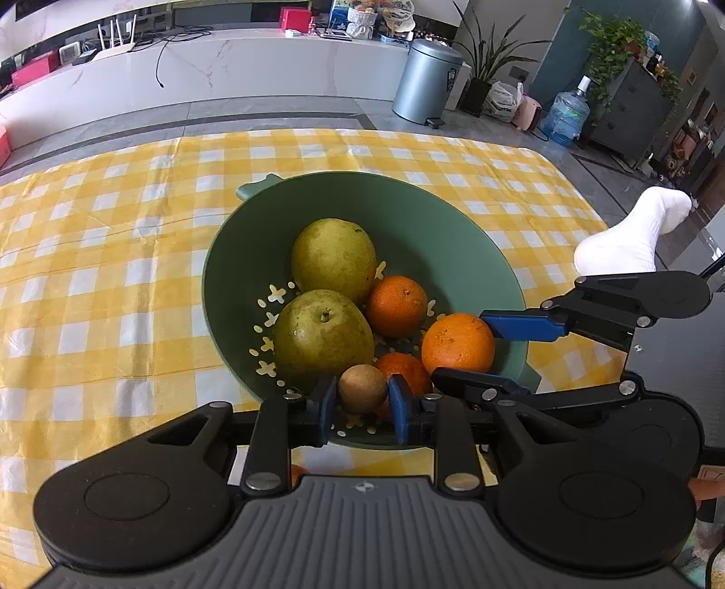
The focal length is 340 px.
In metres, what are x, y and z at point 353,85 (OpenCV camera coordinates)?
(-0.051, -1.059, 1.403)

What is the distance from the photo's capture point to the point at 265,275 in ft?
0.746

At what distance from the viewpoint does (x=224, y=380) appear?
0.213m

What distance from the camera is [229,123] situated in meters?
1.125

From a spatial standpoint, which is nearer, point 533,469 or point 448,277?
point 533,469

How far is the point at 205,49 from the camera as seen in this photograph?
100.7 cm

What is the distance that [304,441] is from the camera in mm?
100

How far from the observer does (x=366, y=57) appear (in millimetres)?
1291

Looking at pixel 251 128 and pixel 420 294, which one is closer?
pixel 420 294

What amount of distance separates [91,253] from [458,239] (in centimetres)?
32.8

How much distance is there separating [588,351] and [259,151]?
0.441m

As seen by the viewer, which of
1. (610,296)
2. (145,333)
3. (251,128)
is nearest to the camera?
(610,296)

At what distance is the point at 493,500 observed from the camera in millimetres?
54

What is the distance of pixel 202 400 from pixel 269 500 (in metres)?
0.174

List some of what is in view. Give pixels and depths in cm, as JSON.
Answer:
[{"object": "yellow checked tablecloth", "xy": [113, 272], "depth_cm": 23.5}, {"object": "green colander bowl", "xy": [435, 226], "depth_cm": 25.9}, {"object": "small brown longan", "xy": [362, 389], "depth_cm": 14.1}]

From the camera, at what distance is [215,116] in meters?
1.145

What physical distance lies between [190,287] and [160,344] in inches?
2.12

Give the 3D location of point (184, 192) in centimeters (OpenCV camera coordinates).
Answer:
(-18.7, -11.5, 30.4)
